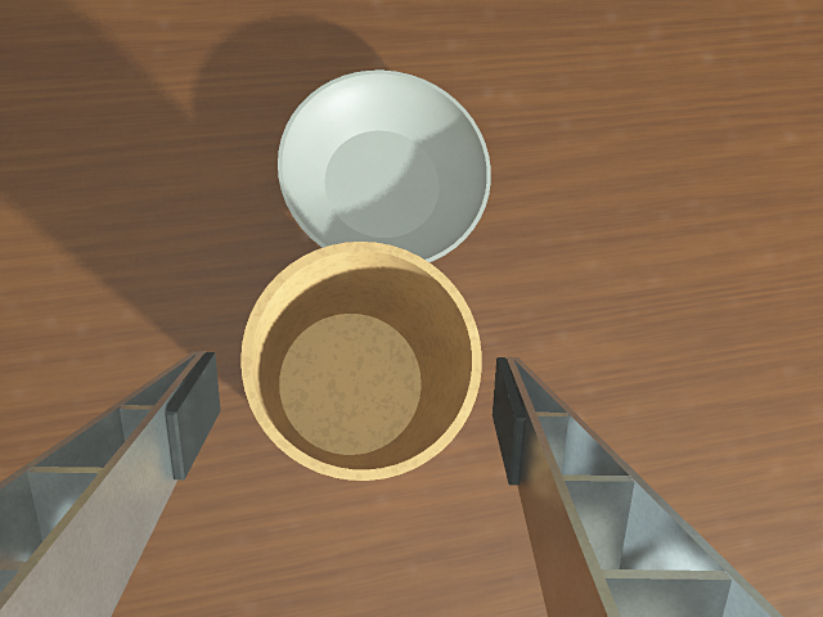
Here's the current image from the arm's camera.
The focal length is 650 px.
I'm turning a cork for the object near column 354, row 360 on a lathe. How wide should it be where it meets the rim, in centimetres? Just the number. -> 6
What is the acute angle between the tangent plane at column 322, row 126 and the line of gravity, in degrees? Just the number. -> 51
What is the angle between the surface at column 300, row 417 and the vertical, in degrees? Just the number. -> 90
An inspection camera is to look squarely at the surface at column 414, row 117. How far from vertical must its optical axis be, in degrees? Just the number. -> 37
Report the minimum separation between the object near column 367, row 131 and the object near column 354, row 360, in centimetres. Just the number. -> 1
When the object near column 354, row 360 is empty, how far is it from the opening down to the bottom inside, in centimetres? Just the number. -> 7
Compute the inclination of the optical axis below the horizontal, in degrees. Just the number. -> 75
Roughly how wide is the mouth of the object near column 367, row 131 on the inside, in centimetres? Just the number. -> 8
